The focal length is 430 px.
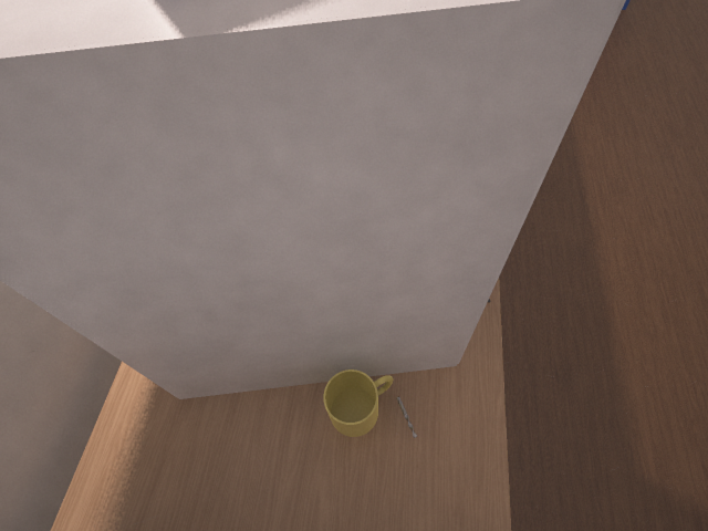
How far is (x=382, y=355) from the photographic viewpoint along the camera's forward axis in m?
0.71

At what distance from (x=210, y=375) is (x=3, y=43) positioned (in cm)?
54.9

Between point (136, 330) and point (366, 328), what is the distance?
296 millimetres

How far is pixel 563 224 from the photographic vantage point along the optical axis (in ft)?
6.52

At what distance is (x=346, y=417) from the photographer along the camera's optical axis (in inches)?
29.77

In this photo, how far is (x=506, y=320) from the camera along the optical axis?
5.758ft

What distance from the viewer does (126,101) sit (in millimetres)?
271

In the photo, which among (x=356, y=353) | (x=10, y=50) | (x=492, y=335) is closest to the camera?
(x=10, y=50)

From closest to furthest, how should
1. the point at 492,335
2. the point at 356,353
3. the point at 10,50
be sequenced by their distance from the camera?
1. the point at 10,50
2. the point at 356,353
3. the point at 492,335

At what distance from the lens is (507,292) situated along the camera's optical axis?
1820 mm

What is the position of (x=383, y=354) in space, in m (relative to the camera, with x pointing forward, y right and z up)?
(0.705, 0.048, -0.145)

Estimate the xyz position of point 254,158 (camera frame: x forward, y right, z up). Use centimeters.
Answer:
(32.3, -7.4, 7.9)

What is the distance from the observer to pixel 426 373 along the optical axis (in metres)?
0.79

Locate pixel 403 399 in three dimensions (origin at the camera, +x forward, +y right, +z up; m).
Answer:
(0.771, 0.087, -0.239)

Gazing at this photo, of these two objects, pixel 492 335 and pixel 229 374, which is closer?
pixel 229 374

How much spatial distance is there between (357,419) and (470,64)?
24.57 inches

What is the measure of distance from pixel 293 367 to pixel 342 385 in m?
0.10

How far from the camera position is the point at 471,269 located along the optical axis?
49.8 cm

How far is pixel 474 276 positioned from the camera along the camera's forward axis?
1.680ft

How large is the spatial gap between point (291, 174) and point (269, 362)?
416 millimetres

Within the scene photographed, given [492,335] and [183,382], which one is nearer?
[183,382]

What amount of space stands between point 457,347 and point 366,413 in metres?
0.20
